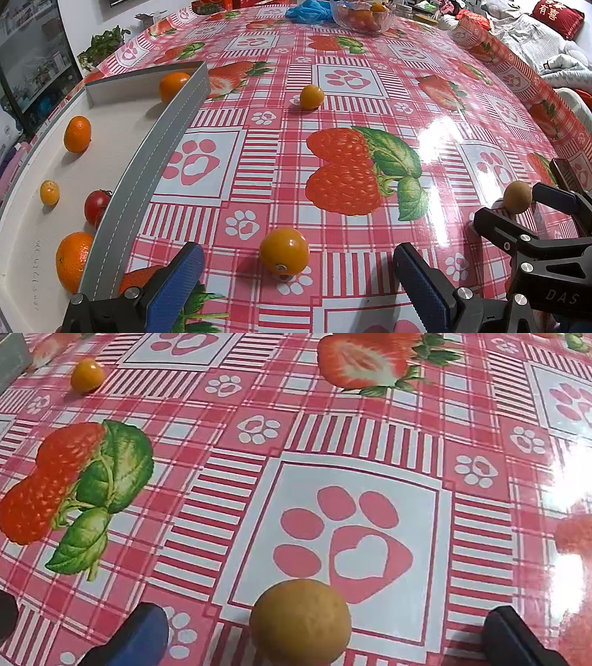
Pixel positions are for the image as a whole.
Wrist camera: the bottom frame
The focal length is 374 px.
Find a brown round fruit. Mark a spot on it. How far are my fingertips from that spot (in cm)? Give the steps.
Where the fingertips would meet: at (327, 607), depth: about 12.9 cm
Brown round fruit: at (300, 624), depth: about 9.0 cm
Ahead = object depth - fingertip depth = 9.0 - 12.9 = -3.9 cm
Right of the fingertips: about -0.7 cm
Down from the fingertips: about -0.7 cm
Distance = sqrt(ahead^2 + right^2 + down^2) = sqrt((-3.9)^2 + (-0.7)^2 + (-0.7)^2) = 4.0 cm
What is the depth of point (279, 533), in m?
0.133
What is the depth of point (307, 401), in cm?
17.5
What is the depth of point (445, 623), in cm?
11.4
